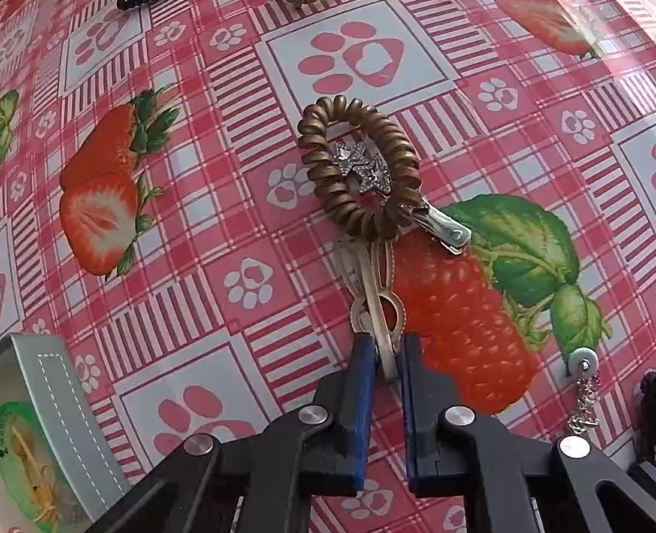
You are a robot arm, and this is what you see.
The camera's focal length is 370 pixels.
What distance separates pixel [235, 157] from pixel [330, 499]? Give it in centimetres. Around 14.1 centimeters.
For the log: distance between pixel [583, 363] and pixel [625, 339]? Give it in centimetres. Around 2.8 centimeters.
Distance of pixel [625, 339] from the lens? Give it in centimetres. Around 11.5 centimeters.
